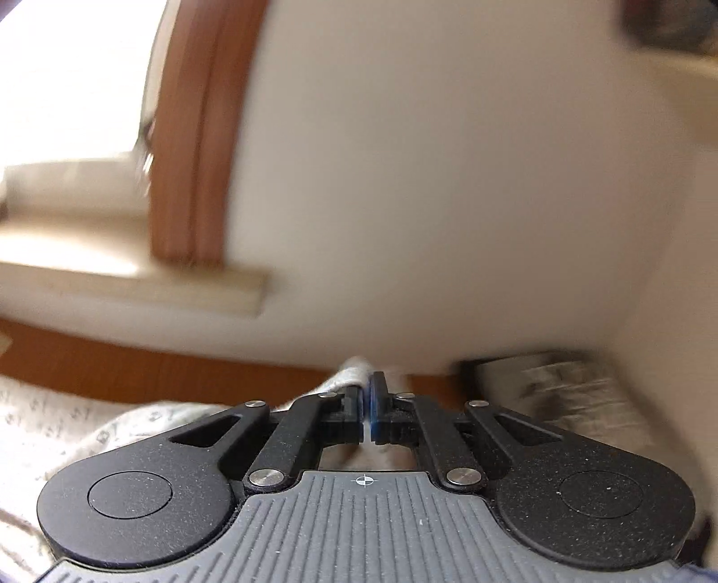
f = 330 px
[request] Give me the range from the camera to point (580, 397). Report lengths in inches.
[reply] 13.4
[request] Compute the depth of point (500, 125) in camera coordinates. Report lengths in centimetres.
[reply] 25.2
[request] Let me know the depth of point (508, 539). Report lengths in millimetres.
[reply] 41
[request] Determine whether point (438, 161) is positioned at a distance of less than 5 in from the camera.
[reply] no
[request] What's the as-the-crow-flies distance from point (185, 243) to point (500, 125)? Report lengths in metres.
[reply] 0.293
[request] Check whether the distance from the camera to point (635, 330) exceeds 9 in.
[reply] yes
